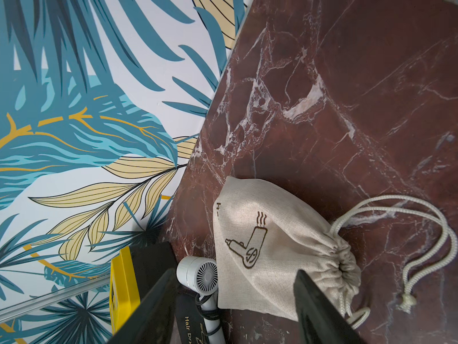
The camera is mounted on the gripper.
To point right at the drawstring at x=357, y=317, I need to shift 14.0 centimeters to the right and 15.0 centimeters down.
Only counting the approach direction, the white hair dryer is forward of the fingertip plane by 21.6 centimeters.
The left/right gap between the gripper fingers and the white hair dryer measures 7.9 centimeters to the left.
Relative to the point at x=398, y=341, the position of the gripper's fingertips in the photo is higher.
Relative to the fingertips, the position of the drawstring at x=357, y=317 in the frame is lower.
